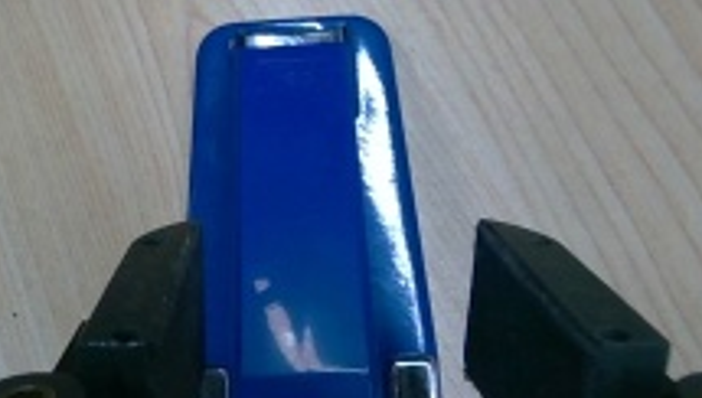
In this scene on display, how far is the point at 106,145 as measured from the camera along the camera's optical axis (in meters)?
0.177

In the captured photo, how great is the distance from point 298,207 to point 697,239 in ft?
0.335

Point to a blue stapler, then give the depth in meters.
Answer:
(308, 314), 0.123 meters

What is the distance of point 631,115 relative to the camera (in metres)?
0.185

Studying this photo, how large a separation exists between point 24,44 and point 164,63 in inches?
1.54

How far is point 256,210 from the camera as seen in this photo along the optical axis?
0.131 metres

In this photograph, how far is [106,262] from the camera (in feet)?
0.553

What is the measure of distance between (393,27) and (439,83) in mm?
19

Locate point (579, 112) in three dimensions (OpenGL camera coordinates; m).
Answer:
(0.056, 0.021, -0.185)

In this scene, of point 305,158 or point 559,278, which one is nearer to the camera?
point 559,278

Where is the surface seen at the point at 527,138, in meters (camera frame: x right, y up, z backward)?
(0.043, 0.015, -0.182)

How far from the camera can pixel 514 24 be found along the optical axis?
0.191m

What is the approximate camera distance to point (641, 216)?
6.99 inches

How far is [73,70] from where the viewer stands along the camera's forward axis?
7.20 inches

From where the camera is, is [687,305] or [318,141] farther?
[687,305]

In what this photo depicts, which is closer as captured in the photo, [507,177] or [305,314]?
[305,314]

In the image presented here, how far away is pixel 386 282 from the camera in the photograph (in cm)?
15.3

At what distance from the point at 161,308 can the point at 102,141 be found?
11.3cm
